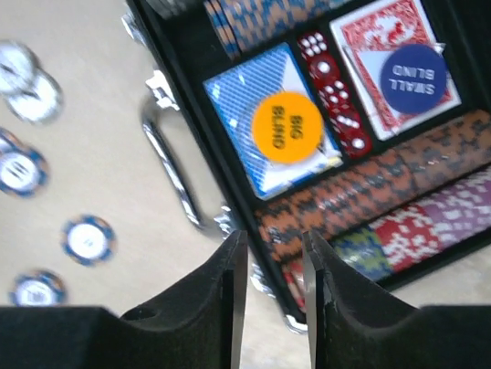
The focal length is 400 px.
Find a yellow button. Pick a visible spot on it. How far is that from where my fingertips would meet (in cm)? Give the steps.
Where the fingertips would meet: at (274, 237), depth ≈ 15.0 cm
Yellow button: at (287, 128), depth ≈ 27.1 cm
Forward = object depth − fingertip depth = 27.1 − 15.0 = 12.1 cm
Right of the fingertips ≈ 0.7 cm
Down from the fingertips ≈ -6.1 cm
Distance = √(forward² + right² + down²) = √(12.1² + 0.7² + (-6.1)²) = 13.6 cm
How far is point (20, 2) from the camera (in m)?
0.29
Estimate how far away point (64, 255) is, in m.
0.31
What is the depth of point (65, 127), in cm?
30.1
